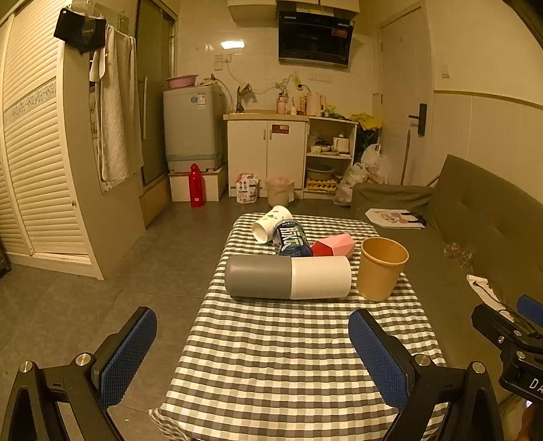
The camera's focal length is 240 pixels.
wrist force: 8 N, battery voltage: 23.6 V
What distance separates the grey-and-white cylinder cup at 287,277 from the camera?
approx. 34.7 centimeters
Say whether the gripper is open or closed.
The gripper is open.
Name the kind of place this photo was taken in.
It was taken inside a home, in a room that opens onto a kitchen area.
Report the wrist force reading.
The wrist force is 8 N.
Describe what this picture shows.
A gripper with dark fingers faces several cups and other small items on a black-and-white checked cloth, with a sofa on the right and a kitchen area behind.
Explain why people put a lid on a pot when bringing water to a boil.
The lid traps heat and steam, so the water boils sooner.
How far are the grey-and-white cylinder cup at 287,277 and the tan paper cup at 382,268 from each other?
approx. 15.6 centimeters
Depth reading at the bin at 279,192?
approx. 192.7 centimeters
